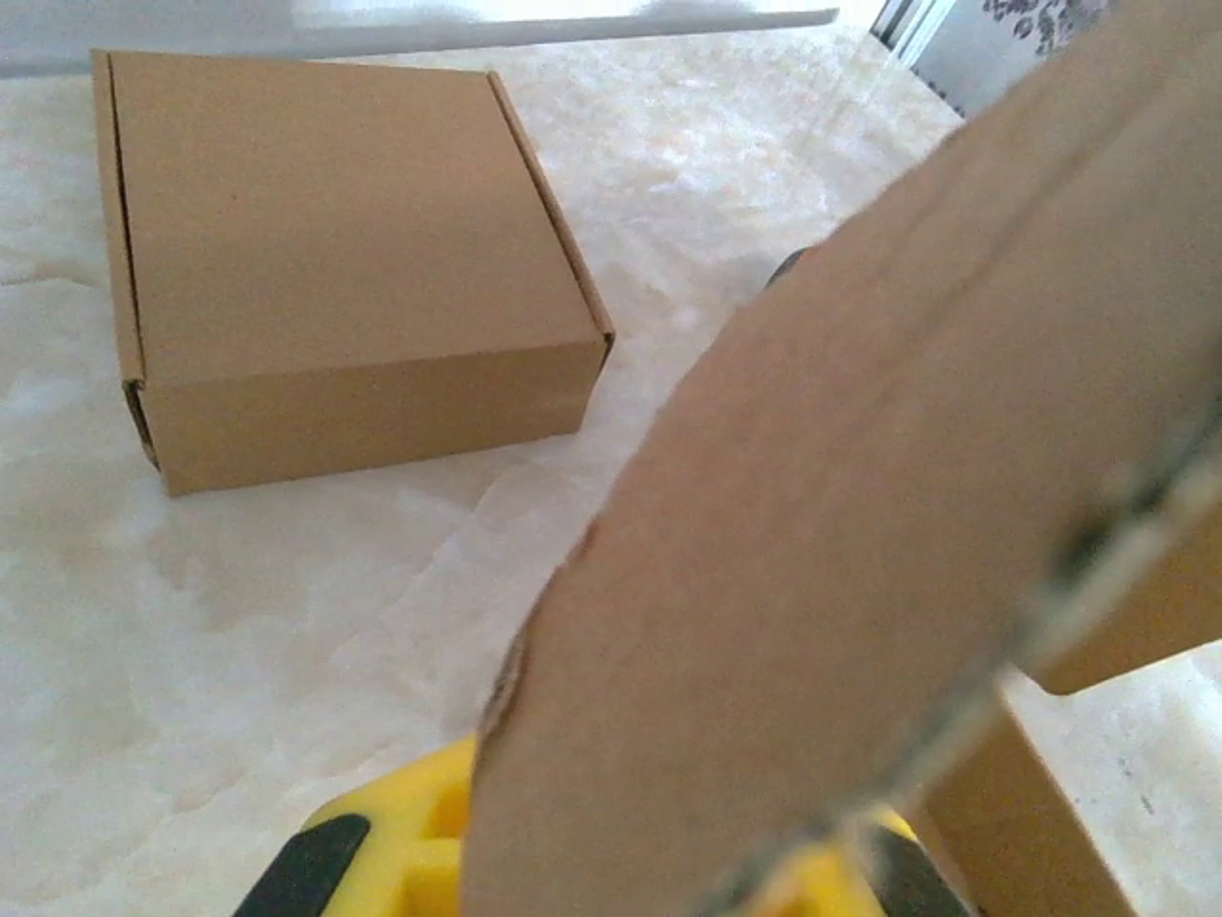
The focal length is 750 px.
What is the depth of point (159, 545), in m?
0.233
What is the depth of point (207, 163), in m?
0.253
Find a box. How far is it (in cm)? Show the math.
Pixel: (350, 277)
Edges: (113, 276), (561, 217)
Apparent size = sqrt((561 - 113)^2 + (276 - 217)^2) = 452 px
Actual size ≈ 15.3 cm
Distance = focal length * actual size / apparent size = 750 * 15.3 / 452 = 25.4 cm
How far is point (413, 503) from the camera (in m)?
0.266
